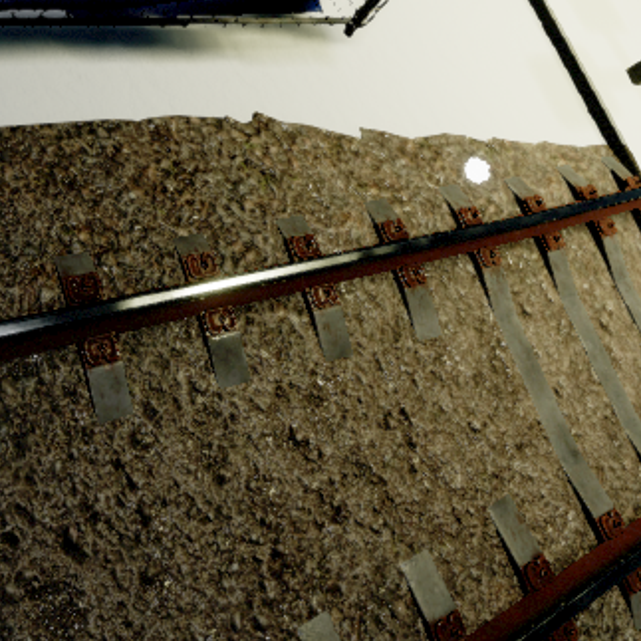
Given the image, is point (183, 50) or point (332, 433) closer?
point (332, 433)

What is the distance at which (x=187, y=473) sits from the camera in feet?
9.78

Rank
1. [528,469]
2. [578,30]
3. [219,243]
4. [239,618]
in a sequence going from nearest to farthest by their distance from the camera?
[239,618]
[219,243]
[528,469]
[578,30]

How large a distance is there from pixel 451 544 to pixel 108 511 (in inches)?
74.7

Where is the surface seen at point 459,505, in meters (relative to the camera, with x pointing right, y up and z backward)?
(0.74, -1.00, -3.82)

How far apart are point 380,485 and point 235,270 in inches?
54.0

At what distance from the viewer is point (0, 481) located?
99.5 inches

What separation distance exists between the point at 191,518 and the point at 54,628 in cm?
70

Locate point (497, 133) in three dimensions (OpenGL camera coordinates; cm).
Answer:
(140, 154, -529)

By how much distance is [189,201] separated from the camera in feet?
11.2

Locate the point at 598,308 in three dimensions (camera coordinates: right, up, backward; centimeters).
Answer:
(204, 13, -516)

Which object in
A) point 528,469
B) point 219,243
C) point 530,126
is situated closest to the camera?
point 219,243

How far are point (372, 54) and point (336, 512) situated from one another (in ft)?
10.9

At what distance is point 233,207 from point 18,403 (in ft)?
5.22

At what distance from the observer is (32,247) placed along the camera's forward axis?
2848 millimetres

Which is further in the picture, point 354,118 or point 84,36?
point 354,118

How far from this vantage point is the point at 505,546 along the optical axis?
3887 millimetres

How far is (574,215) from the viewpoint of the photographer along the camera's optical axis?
4.96 m

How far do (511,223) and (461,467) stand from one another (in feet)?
5.50

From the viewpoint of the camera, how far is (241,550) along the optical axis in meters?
3.03

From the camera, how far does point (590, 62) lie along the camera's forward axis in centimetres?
614

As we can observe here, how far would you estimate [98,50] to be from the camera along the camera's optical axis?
11.4 ft

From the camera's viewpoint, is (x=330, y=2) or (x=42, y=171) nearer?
(x=42, y=171)
